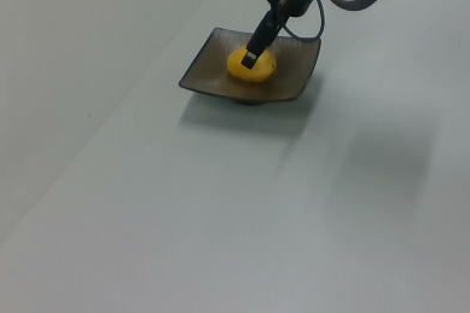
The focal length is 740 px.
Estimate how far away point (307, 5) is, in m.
1.180
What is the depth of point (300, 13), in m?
1.186
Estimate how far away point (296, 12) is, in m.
1.180
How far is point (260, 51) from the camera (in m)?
1.188
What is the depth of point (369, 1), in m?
1.011
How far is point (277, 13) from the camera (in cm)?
118.2
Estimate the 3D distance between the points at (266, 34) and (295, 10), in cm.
6.1
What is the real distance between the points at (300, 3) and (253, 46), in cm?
10.2
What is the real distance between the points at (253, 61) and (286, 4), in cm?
11.7
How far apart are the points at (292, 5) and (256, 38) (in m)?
0.077
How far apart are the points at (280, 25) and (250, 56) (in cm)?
7.0
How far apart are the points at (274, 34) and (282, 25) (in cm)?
1.8
